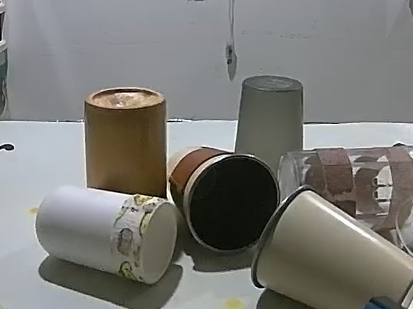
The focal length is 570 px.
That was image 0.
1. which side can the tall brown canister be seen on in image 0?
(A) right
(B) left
B
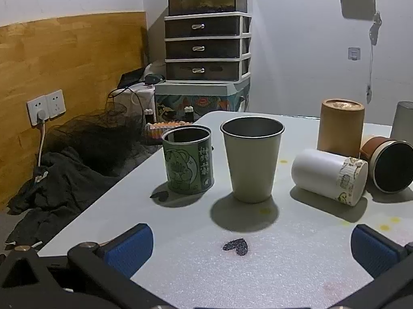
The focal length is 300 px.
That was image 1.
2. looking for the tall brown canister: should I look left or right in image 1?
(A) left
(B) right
B
